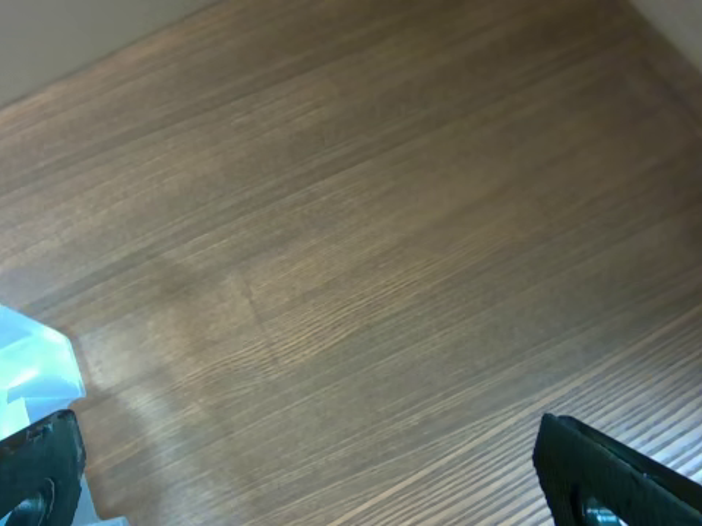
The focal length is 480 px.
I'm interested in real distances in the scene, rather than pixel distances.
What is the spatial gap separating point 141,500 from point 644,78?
59.6cm

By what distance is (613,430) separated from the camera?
0.385 m

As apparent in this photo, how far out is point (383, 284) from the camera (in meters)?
0.417

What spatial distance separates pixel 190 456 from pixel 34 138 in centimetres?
35.2

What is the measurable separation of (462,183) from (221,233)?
227 millimetres

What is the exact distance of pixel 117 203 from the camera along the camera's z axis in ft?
1.434

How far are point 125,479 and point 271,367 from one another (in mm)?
146

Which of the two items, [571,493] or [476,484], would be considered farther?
[476,484]

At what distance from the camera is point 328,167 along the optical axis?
0.449m

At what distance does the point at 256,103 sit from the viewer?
1.540 feet

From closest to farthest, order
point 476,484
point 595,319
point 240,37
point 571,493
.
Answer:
point 571,493 < point 476,484 < point 595,319 < point 240,37

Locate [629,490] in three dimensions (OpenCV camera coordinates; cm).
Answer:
(4.1, 3.3, 7.2)

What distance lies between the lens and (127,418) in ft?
1.252

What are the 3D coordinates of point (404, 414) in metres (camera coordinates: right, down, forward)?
(0.042, 0.122, 0.386)

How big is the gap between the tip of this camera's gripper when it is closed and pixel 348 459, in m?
0.306

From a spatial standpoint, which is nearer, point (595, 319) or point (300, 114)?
point (595, 319)

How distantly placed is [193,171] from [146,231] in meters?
0.072

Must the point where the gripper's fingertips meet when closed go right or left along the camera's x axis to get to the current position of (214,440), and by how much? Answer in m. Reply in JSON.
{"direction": "left", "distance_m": 0.105}

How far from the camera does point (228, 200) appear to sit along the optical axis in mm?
439

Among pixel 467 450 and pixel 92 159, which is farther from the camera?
pixel 92 159

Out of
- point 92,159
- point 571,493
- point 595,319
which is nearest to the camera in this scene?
point 571,493

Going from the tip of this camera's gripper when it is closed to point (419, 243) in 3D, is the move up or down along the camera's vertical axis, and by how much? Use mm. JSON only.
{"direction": "up", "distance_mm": 52}

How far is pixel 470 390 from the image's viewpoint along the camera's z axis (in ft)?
1.286

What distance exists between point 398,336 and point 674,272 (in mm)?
245

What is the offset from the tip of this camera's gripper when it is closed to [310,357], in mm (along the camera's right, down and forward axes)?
(-28, 45, 304)

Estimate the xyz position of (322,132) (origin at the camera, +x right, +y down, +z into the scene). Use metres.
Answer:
(-0.028, -0.127, 0.460)

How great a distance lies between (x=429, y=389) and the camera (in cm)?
39.2
